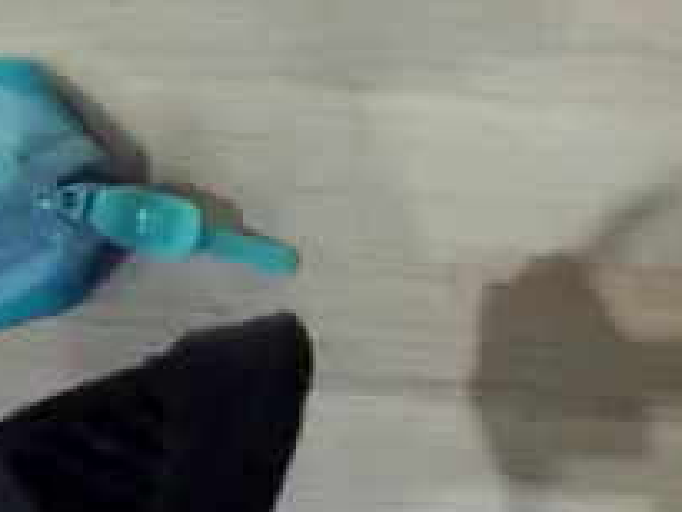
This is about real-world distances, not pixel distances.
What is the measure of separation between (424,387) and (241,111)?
100mm

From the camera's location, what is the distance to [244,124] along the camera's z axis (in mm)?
380

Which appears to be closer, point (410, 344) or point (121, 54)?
point (410, 344)

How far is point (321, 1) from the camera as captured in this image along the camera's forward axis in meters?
0.373

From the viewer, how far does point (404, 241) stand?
1.199 ft

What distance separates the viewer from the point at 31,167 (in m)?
0.352

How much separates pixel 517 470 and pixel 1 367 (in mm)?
164

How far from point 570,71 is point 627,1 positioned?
0.026 metres

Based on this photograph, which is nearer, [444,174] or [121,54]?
[444,174]

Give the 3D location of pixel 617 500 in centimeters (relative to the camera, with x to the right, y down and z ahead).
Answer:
(8.0, 7.2, 34.7)

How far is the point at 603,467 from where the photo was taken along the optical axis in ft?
1.142

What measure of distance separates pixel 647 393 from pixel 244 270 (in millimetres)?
127

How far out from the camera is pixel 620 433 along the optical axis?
34.7cm

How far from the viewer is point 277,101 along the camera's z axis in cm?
37.7

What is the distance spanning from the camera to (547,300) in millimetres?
353

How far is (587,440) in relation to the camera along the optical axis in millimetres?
350

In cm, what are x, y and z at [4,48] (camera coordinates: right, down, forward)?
(-10.1, -6.4, 40.3)

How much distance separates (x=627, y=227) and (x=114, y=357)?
162 millimetres

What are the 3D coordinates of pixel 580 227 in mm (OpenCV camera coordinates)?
(70, -8, 350)
